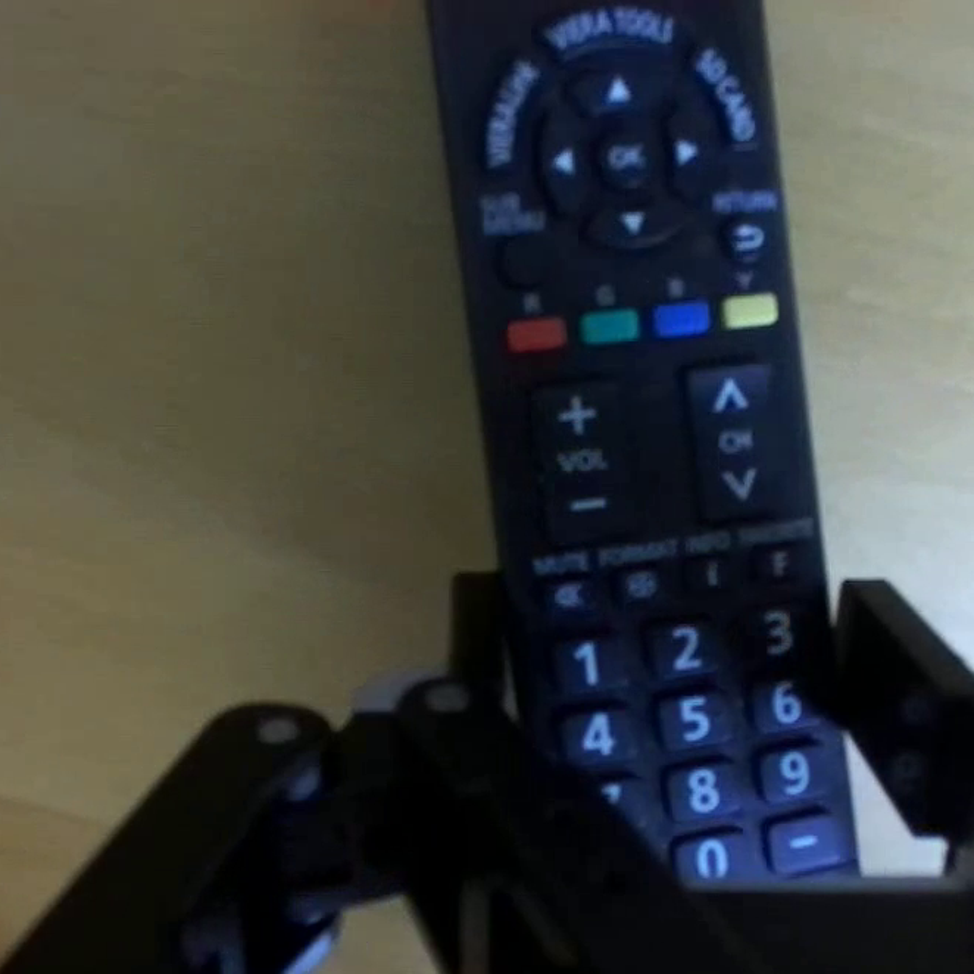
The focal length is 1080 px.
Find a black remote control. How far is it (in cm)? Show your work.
Pixel: (608, 100)
Edge pixels: (489, 456), (806, 417)
Apparent span = sqrt((806 - 489)^2 + (456 - 417)^2) = 319 px
Real span ≈ 4.6 cm
Depth = focal length * real span / apparent span = 1080 * 4.6 / 319 = 15.6 cm
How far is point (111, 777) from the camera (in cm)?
20.3
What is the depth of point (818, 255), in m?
0.188
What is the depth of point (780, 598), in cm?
15.4
